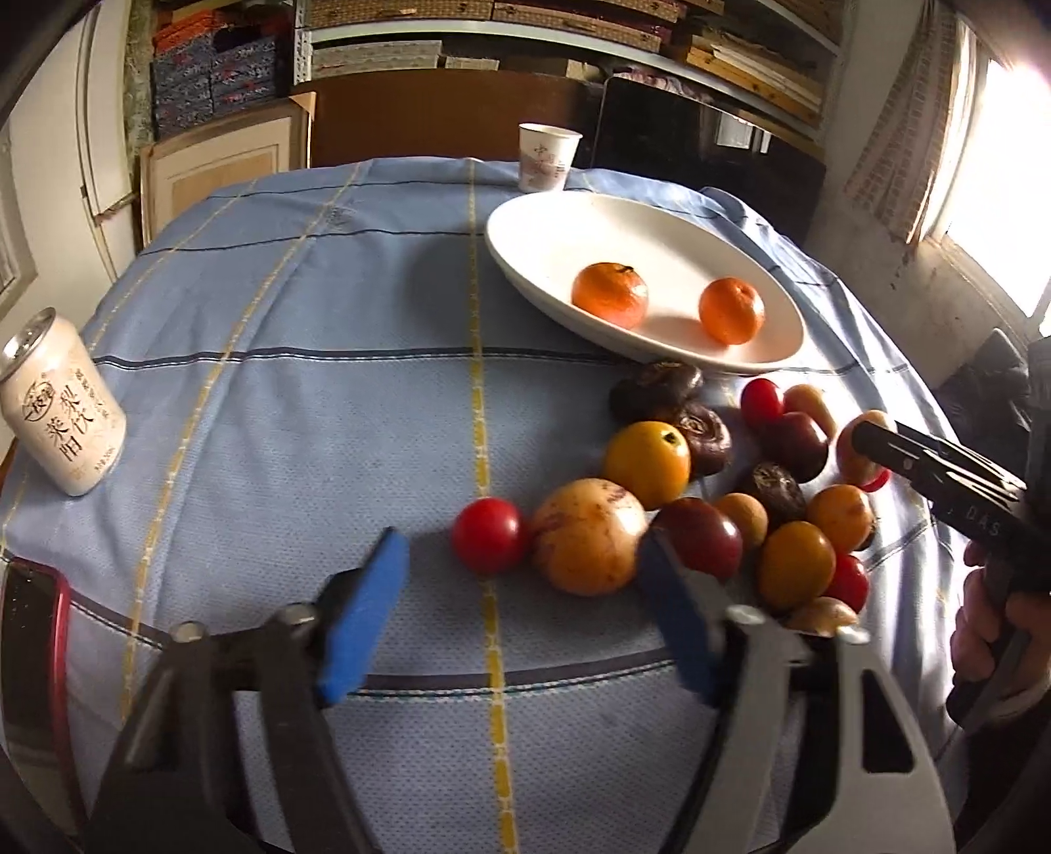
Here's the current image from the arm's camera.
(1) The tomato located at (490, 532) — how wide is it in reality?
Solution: 2.6 cm
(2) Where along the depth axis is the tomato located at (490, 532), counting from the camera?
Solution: 13.4 cm
